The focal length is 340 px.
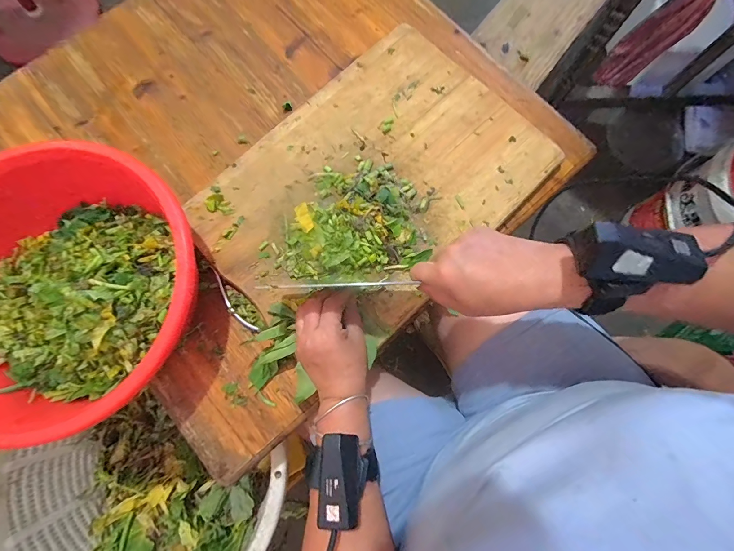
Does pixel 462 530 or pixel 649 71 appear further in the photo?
pixel 649 71

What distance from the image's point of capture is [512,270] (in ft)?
0.864

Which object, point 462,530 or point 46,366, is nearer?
point 462,530

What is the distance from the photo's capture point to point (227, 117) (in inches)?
19.08

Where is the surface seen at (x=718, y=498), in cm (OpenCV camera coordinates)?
(18.3, 11.6, 17.5)

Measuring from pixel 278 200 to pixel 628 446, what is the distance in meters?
0.415

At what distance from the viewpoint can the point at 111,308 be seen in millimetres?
340

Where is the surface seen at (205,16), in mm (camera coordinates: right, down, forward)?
(-252, -404, 526)

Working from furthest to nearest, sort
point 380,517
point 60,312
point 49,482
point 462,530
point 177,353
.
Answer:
point 49,482
point 177,353
point 60,312
point 380,517
point 462,530

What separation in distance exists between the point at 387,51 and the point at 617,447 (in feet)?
1.742

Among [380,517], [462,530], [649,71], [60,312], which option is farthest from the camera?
[649,71]

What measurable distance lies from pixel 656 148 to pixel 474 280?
0.972m

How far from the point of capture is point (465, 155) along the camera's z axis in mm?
450

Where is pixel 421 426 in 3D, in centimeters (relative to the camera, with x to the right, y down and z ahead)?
(6.9, 19.1, 42.5)

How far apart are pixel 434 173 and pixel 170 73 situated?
424mm

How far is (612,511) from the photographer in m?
0.197

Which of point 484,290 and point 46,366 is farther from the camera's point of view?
point 46,366

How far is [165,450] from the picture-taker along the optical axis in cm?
57.3

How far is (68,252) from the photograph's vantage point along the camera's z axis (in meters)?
0.384

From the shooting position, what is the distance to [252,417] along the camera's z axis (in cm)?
40.2

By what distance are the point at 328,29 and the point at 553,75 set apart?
53.9 cm

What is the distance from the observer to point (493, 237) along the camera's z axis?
0.929 feet

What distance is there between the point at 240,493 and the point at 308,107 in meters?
0.574
